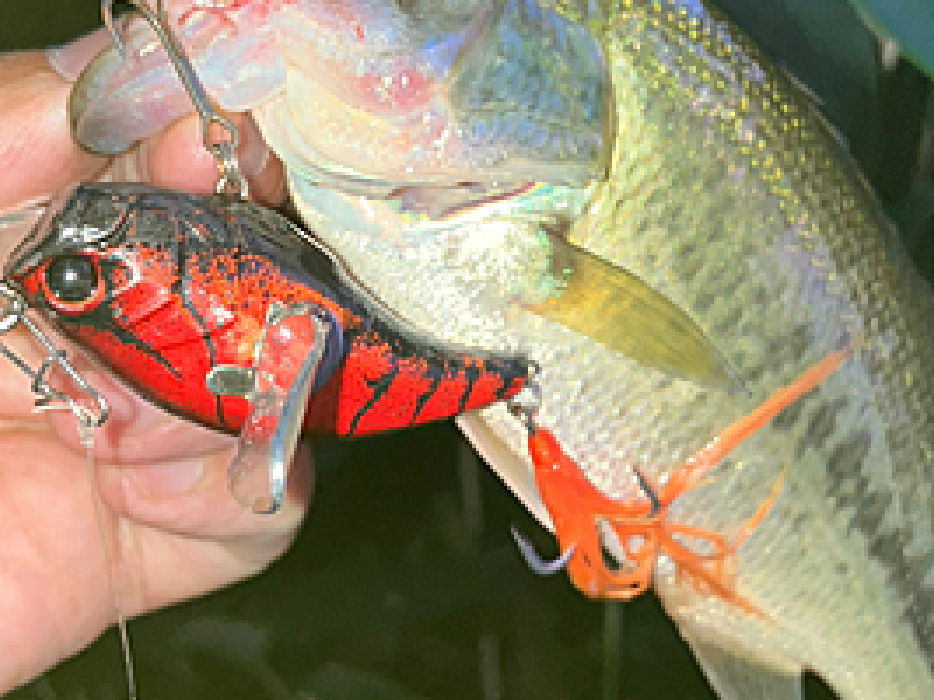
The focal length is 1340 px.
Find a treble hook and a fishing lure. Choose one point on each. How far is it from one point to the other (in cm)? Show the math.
Treble hook: pixel (190, 82), depth ≈ 13.8 cm
Fishing lure: pixel (236, 323), depth ≈ 13.6 cm
Offset in the image plane ≈ 2.5 cm
Depth offset = 13.8 - 13.6 = 0.2 cm
Straight-line distance = sqrt(offset in the image plane^2 + depth offset^2) = sqrt(2.5^2 + 0.2^2) = 2.5 cm
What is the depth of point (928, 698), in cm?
19.2
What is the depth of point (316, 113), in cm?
14.2
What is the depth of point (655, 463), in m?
0.17
